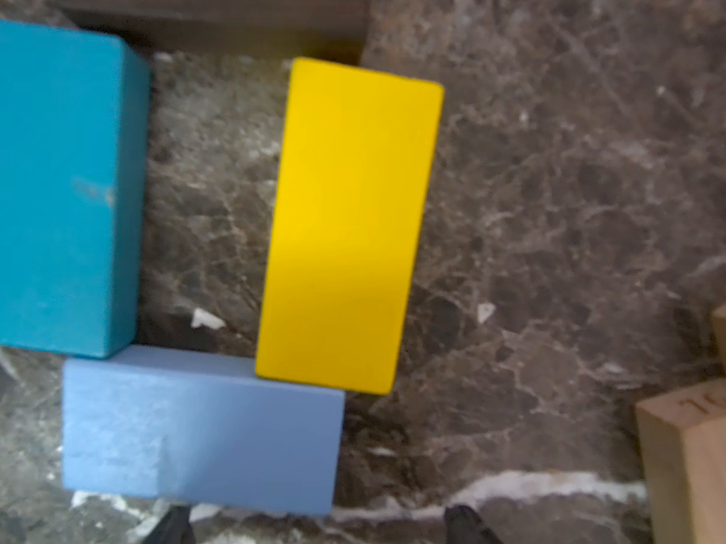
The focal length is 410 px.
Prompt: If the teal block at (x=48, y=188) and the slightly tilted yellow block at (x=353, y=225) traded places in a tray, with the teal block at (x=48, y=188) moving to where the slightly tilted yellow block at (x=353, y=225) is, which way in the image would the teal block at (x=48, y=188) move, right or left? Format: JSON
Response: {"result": "right"}

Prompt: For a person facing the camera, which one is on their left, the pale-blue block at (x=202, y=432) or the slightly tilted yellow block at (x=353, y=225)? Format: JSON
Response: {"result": "the slightly tilted yellow block"}

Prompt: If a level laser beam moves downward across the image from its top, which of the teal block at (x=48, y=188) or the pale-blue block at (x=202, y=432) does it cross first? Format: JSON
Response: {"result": "the teal block"}

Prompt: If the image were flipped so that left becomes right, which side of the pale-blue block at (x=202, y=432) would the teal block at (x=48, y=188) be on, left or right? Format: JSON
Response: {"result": "right"}

